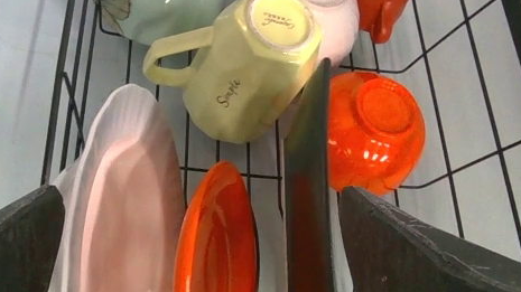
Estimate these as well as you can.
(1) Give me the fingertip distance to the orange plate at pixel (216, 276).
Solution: About 0.202 metres from the orange plate at pixel (216, 276).
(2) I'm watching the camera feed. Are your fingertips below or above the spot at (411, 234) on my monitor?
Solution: The fingertips appear above the spot at (411, 234) in the shot.
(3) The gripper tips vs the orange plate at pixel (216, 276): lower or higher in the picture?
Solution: In the picture, the gripper tips appear higher than the orange plate at pixel (216, 276).
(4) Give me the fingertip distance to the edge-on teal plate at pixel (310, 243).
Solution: About 0.082 metres from the edge-on teal plate at pixel (310, 243).
